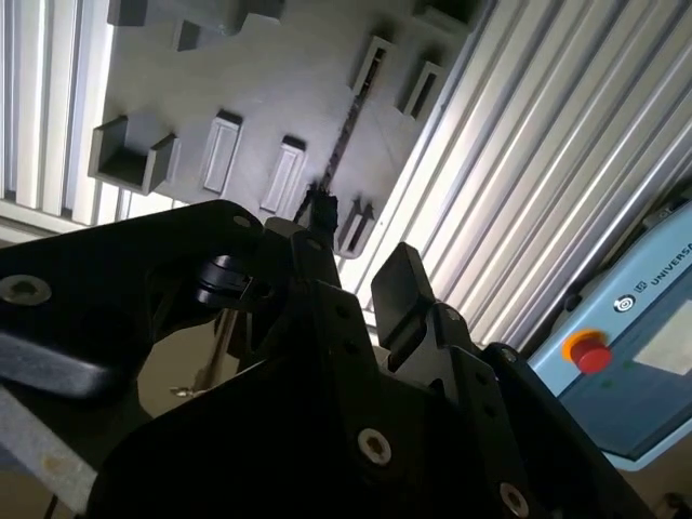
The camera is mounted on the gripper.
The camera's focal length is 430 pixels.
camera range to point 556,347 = 364 millimeters
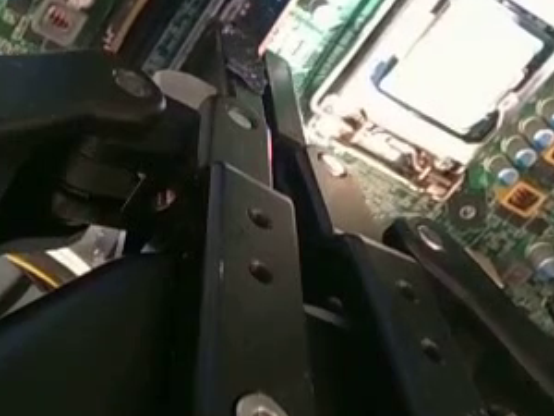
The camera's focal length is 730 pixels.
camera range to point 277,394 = 72 millimeters
